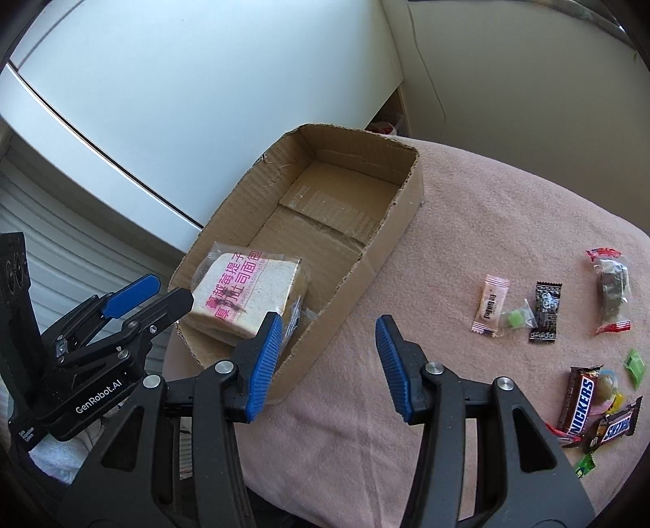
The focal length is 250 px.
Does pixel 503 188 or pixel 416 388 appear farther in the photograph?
pixel 503 188

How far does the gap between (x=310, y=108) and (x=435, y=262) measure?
0.325m

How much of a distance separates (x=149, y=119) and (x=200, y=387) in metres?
0.277

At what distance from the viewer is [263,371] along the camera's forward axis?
80 millimetres

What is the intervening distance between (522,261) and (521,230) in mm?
32

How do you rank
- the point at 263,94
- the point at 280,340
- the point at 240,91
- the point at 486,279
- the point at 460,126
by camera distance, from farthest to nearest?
1. the point at 460,126
2. the point at 263,94
3. the point at 240,91
4. the point at 486,279
5. the point at 280,340

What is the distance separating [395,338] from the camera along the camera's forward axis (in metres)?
0.096

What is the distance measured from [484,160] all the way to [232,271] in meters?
0.292

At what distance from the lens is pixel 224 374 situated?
0.071m

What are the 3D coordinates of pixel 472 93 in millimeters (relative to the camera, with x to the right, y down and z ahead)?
(355, -395, 432)

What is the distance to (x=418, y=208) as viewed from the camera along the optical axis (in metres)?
0.236

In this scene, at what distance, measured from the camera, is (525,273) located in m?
0.168

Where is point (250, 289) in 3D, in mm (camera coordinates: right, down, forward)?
(-66, 28, 209)

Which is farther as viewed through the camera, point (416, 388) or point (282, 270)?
point (282, 270)

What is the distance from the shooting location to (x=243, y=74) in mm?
252

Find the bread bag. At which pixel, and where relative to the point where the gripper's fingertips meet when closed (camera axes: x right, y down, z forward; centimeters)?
[244,293], offset (-7.2, -0.5, 7.8)

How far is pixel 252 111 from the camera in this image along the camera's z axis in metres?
0.292

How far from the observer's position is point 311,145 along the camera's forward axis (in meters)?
0.293
